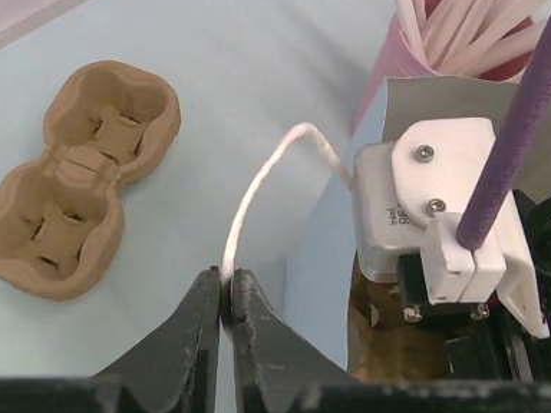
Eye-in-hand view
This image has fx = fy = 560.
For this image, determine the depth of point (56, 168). 0.448 m
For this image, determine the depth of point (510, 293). 0.174 m
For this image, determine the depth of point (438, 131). 0.171 m
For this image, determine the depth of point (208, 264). 0.489 m
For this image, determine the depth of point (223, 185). 0.522 m
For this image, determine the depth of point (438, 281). 0.153 m
